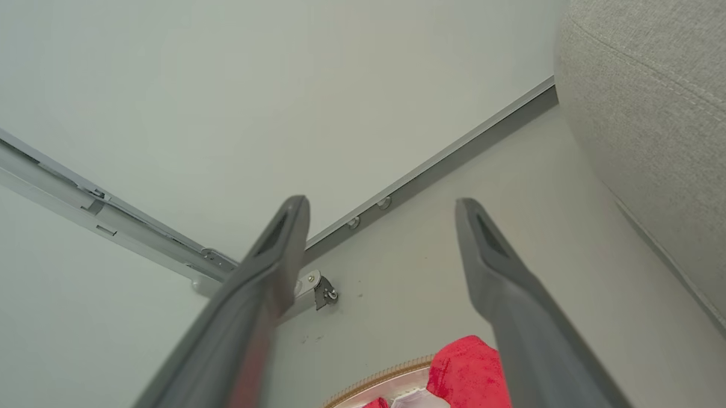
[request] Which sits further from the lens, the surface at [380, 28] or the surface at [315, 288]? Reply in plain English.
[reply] For the surface at [315, 288] versus the surface at [380, 28], the deeper object is the surface at [315, 288].
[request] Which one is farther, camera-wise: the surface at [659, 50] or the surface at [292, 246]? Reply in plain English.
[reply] Seen from the camera, of the surface at [659, 50] and the surface at [292, 246] the further one is the surface at [659, 50].
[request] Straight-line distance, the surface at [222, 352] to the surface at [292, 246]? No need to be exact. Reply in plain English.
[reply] The surface at [222, 352] and the surface at [292, 246] sit about 3 cm from each other.
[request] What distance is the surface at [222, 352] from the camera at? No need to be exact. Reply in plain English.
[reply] The estimated depth of the surface at [222, 352] from the camera is 7 cm.
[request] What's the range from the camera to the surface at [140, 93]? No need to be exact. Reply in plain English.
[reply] By my estimate, the surface at [140, 93] is 64 cm from the camera.
